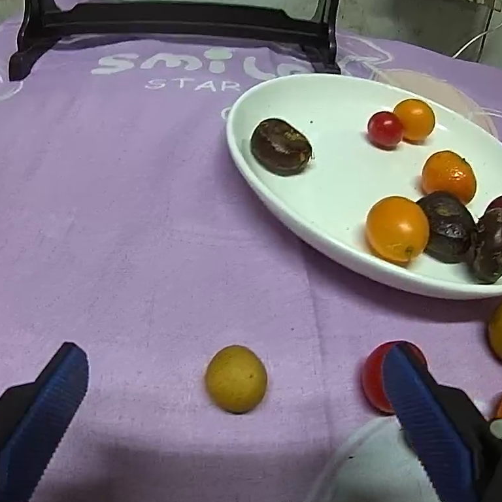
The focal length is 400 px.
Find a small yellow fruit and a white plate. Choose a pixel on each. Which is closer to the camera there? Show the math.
Small yellow fruit: at (237, 380), depth ≈ 14.6 cm
White plate: at (280, 206), depth ≈ 19.6 cm
Depths: 14.6 < 19.6
Closer to the camera: small yellow fruit
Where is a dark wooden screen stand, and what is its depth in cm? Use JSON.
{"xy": [175, 17], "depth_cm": 40.7}
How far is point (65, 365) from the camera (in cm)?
9.7
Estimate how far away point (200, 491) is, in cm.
13.0
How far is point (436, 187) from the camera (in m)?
0.25
